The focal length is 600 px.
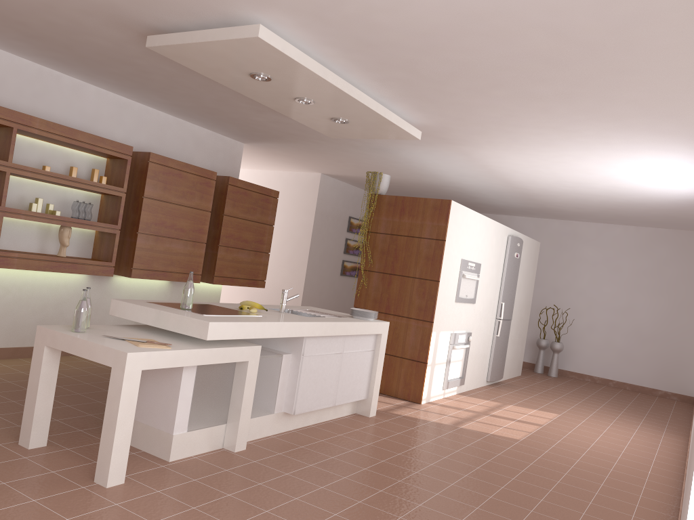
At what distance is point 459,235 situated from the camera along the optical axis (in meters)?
6.10

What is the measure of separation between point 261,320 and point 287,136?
3.25 metres

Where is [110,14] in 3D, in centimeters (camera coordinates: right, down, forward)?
(-142, -148, 363)

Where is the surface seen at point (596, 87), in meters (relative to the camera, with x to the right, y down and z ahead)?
(1.50, -1.04, 3.61)

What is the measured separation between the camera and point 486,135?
16.9ft

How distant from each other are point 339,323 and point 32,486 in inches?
87.7

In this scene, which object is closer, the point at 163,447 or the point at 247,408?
the point at 163,447

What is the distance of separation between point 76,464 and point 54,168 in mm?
3031

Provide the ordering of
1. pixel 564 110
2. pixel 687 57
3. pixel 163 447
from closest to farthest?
pixel 687 57 < pixel 163 447 < pixel 564 110

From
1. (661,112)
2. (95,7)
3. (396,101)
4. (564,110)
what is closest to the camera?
(95,7)

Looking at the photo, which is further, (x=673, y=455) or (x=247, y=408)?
(x=673, y=455)

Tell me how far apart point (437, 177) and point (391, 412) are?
3.38 m

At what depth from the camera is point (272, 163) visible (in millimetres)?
8484

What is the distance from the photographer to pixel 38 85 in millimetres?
5043

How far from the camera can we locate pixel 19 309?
5.14 metres

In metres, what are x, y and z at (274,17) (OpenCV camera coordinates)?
(-0.40, -1.33, 3.30)

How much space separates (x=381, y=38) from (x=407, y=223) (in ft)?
9.28

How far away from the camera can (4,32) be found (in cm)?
429

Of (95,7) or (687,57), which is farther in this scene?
(95,7)

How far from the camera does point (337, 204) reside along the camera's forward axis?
30.1 feet

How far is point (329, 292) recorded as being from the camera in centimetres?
929

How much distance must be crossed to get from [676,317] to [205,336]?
7.99 metres

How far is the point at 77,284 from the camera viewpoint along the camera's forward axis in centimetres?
558
